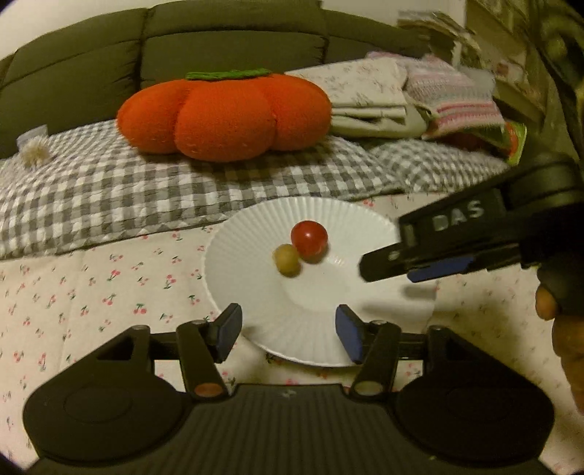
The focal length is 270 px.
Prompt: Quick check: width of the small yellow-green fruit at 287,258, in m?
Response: Around 0.025m.

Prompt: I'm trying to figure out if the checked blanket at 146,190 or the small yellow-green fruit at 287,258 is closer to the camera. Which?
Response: The small yellow-green fruit.

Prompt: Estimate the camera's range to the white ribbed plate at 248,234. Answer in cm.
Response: Around 27.3cm.

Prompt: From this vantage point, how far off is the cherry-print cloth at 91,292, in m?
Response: Around 0.228m.

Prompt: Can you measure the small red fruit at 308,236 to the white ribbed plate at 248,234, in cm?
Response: Around 6.1cm.

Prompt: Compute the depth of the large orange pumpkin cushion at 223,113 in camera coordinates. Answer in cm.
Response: Around 28.8cm.

